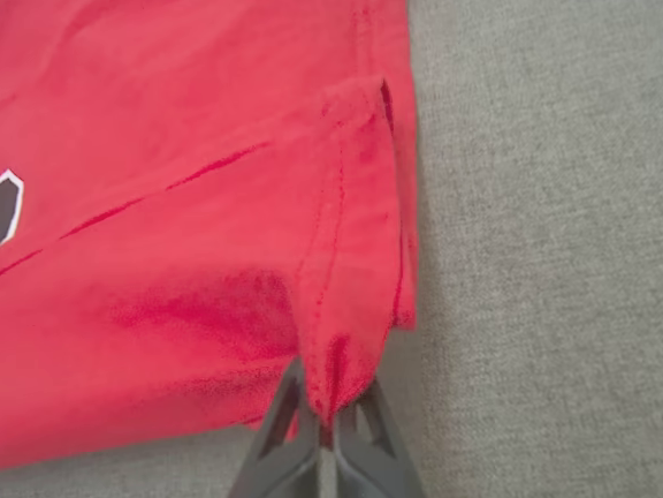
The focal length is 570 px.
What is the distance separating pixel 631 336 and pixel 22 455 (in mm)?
158

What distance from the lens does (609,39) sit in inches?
6.59

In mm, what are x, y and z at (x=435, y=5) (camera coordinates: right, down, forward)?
(35, -80, 205)

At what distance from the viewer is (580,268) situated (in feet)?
0.422

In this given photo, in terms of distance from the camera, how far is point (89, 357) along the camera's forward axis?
0.501 feet

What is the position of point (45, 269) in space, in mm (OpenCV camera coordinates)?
(-86, 6, 173)

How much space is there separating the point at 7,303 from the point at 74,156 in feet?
0.197

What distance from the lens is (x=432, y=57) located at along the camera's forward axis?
18.9cm

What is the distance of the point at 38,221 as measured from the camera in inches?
7.65

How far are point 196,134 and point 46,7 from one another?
0.434 feet

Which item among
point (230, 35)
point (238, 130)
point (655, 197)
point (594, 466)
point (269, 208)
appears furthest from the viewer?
point (230, 35)

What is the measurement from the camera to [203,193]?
0.169m

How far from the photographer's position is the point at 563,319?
0.123 meters

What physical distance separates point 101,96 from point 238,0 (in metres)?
0.060

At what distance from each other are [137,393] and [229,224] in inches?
2.00

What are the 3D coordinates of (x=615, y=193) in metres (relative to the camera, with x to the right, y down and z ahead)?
(0.067, -0.013, 0.137)

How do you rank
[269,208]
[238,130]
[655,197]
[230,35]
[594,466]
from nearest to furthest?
[594,466] → [655,197] → [269,208] → [238,130] → [230,35]

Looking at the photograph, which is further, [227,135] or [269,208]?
[227,135]

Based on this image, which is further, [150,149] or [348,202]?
[150,149]

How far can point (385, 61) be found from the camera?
0.614ft

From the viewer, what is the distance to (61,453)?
14.9 cm

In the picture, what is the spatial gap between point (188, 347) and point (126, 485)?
0.132ft
